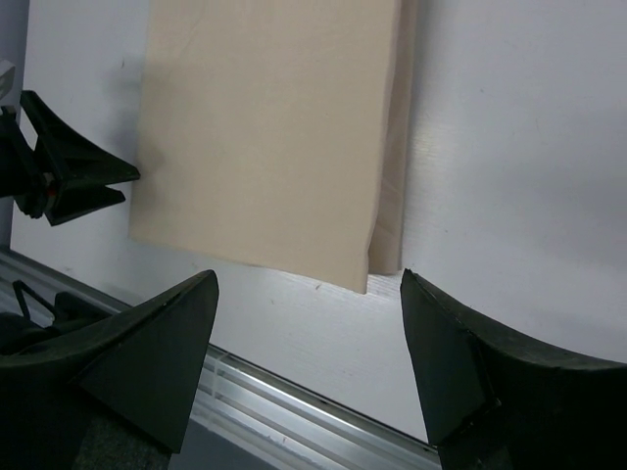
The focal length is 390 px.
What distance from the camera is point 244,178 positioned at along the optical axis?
39.3 cm

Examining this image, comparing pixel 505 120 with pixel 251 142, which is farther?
pixel 251 142

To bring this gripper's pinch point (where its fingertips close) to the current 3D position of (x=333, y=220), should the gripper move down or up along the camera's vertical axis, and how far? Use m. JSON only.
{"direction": "up", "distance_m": 0.029}

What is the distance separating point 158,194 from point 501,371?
46.7 centimetres

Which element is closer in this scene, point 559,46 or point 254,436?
point 559,46

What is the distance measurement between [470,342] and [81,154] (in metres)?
0.426

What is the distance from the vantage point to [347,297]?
0.380m

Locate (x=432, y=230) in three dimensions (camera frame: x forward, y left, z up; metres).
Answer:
(0.342, -0.099, 0.002)

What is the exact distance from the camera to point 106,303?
530mm

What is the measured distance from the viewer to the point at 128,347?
0.274 feet

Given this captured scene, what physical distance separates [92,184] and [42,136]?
0.059 meters

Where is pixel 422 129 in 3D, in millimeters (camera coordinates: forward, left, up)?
(341, -90, 92)

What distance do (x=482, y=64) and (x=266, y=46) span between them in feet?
0.646

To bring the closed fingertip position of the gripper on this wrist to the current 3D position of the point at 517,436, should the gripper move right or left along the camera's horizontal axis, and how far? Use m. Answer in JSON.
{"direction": "right", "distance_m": 0.038}

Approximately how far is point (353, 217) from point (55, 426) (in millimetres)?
279

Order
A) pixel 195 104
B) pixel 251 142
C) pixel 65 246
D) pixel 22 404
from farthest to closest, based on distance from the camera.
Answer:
pixel 65 246, pixel 195 104, pixel 251 142, pixel 22 404

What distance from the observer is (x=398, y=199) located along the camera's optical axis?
34.4 cm

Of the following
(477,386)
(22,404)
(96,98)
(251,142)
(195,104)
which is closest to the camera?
(22,404)

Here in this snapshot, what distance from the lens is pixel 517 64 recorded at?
0.307 meters

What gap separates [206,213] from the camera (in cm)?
42.7

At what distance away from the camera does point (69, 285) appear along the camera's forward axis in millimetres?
563

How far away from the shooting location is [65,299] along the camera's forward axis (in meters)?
0.556

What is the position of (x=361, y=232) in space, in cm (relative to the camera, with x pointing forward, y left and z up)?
(32.5, -3.3, 0.0)

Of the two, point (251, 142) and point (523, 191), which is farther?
point (251, 142)

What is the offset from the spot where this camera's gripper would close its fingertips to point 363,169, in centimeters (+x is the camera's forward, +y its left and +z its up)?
(17.2, -4.1, 7.1)

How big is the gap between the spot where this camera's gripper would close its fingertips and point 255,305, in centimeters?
29.3

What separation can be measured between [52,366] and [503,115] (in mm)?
338
